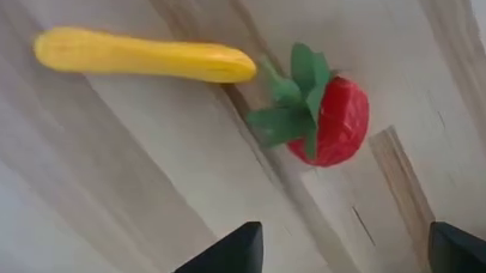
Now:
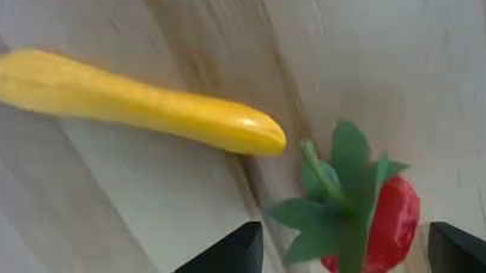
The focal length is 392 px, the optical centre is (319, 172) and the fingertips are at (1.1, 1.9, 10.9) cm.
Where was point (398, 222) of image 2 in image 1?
[345, 111]
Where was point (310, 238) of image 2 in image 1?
[280, 133]
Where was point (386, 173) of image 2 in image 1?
[328, 74]
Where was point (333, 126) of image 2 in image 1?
[290, 49]
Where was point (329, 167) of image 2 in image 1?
[290, 80]
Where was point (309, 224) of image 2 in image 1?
[278, 124]
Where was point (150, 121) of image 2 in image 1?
[151, 66]
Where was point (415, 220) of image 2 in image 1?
[365, 111]
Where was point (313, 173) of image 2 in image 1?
[277, 86]
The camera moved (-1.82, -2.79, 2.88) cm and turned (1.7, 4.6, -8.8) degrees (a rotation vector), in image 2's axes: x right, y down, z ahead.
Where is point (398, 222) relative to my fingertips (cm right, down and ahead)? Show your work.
Match in image 1: (345, 111)
Lens distortion: small
With the camera's turn undone = (345, 111) rotated by (-1.7, -4.6, 8.8) degrees = (322, 125)
Shift in y = 125 - 222 = -97 px
Pixels from centre = 125 - 172 = -47 px
Depth = (focal length * move down - pixels from centre * move ahead) / shift = (392 * (-2.79) - (-47) * 2.88) / (-97) = (-1093.68 - (-135.36)) / (-97) = -958.32 / (-97) = 9.9 cm
Right of the camera = (x - centre x) * depth / focal length = (398 - 319) * 9.9 / 392 = 2.0 cm
Down from the camera = (y - centre y) * depth / focal length = (222 - 172) * 9.9 / 392 = 1.3 cm
From the fingertips = (right, down, depth) - fingertips = (2.0, 1.3, 9.9) - (1.1, 1.9, 10.9) = (0.9, -0.6, -1.0) cm
Would the fingertips close on that exact spot? yes
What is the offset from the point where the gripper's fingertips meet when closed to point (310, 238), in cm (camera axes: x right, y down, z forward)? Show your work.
Match in image 1: (280, 133)
Lens distortion: small
With the camera's turn undone = (280, 133) rotated by (-1.7, -4.6, 8.8) degrees = (254, 136)
Shift in y = 136 - 238 = -102 px
Pixels from centre = 136 - 172 = -36 px
Depth = (focal length * move down - pixels from centre * move ahead) / shift = (392 * (-2.79) - (-36) * 2.88) / (-102) = (-1093.68 - (-103.68)) / (-102) = -990 / (-102) = 9.7 cm
Right of the camera = (x - centre x) * depth / focal length = (310 - 319) * 9.7 / 392 = -0.2 cm
Down from the camera = (y - centre y) * depth / focal length = (238 - 172) * 9.7 / 392 = 1.6 cm
From the fingertips = (right, down, depth) - fingertips = (-0.2, 1.6, 9.7) - (1.1, 1.9, 10.9) = (-1.3, -0.3, -1.2) cm
Would the fingertips close on that exact spot? yes
